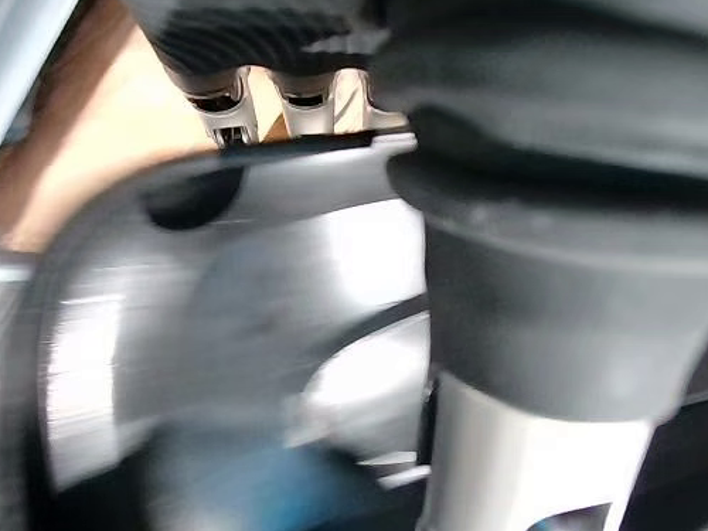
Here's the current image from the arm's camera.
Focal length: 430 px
point (669,102) distance from lens: 2 inches
range to point (384,34): 3 inches
depth difference (point (388,145) farther than point (596,494)): 3 inches
point (183,43) camera distance: 4 inches
range point (489,453) to point (669,102): 2 inches
